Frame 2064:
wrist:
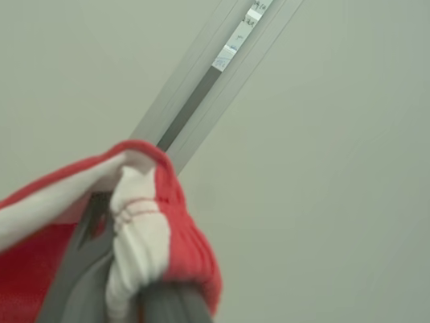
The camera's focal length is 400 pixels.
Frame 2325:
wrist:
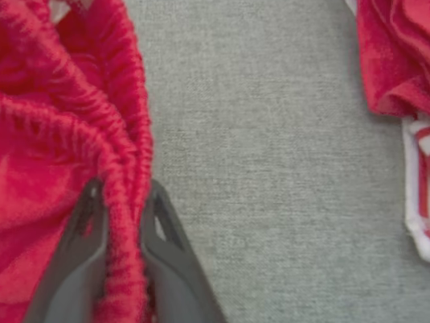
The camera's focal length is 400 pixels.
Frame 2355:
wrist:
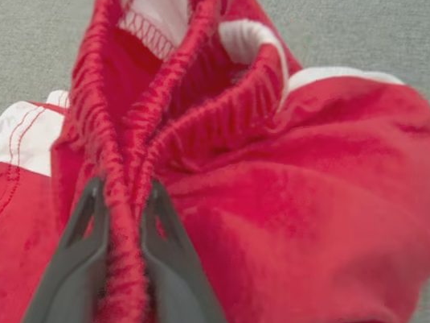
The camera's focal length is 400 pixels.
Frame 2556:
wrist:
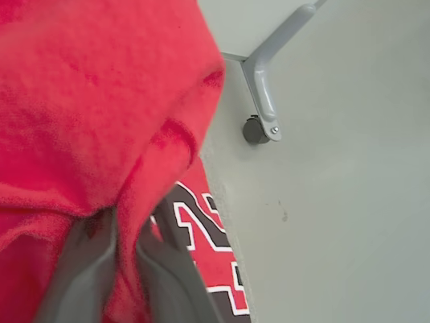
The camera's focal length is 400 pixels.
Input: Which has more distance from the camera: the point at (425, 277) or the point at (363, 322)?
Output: point at (425, 277)
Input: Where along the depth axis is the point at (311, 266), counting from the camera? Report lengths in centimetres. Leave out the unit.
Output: 84.3
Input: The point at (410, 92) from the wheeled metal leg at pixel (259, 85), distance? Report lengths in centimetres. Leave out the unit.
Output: 74.5
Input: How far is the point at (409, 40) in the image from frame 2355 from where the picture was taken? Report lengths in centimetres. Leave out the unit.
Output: 23.0
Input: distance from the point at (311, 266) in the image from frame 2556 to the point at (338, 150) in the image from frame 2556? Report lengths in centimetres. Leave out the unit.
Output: 33.8
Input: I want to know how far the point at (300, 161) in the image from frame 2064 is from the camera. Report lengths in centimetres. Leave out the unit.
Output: 50.4
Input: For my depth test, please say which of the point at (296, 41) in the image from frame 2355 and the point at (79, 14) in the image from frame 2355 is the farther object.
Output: point at (79, 14) in the image from frame 2355
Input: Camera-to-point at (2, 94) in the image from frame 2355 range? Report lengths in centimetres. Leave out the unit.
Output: 24.1
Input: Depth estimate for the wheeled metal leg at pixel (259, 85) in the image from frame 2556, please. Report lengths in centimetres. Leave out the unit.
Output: 89.6
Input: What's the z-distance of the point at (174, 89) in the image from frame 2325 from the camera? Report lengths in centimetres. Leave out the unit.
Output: 16.8
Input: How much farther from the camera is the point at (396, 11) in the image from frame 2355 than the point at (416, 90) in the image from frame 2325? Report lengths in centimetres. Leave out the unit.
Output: 8.3
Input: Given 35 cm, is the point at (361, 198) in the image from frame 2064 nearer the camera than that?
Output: no
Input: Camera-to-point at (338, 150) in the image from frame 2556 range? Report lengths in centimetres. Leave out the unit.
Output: 106.7
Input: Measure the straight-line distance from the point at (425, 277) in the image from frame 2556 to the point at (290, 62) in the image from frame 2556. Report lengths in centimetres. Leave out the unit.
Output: 59.3
